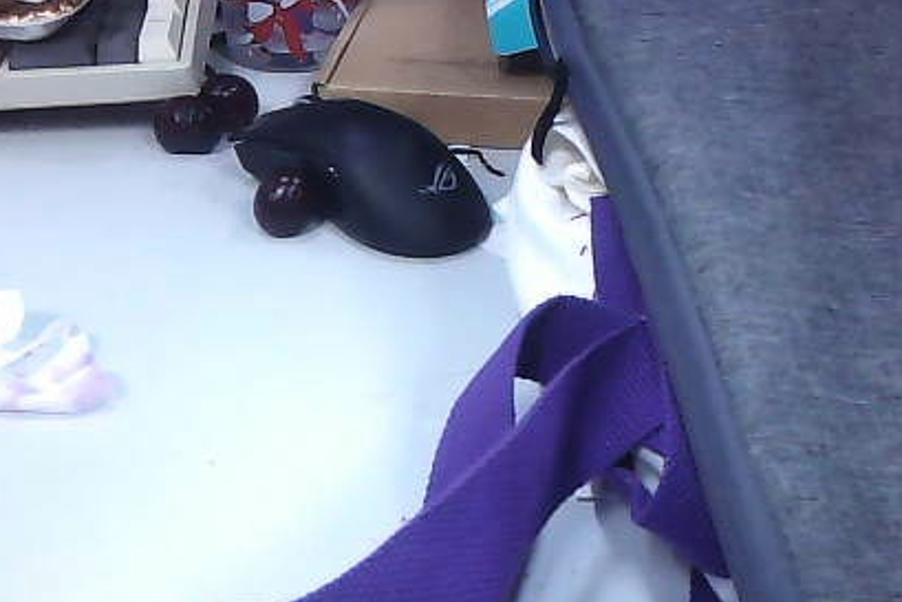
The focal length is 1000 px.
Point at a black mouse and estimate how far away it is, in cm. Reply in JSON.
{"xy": [402, 192], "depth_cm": 40.6}
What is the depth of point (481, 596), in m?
0.224
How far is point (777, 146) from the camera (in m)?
0.288
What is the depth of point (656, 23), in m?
0.341
